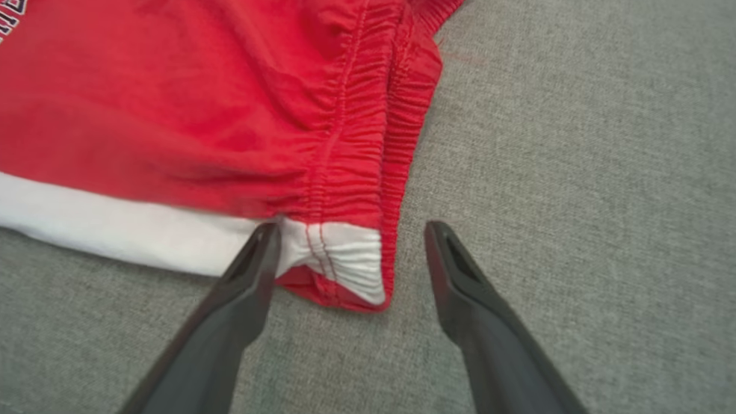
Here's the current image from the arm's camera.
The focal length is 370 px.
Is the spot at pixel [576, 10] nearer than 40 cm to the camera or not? Yes
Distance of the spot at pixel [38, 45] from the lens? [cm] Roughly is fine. 14
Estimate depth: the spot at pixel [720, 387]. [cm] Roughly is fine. 11
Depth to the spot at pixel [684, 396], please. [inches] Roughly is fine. 4
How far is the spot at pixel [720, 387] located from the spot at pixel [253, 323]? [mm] 133
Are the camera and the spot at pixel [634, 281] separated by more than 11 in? No
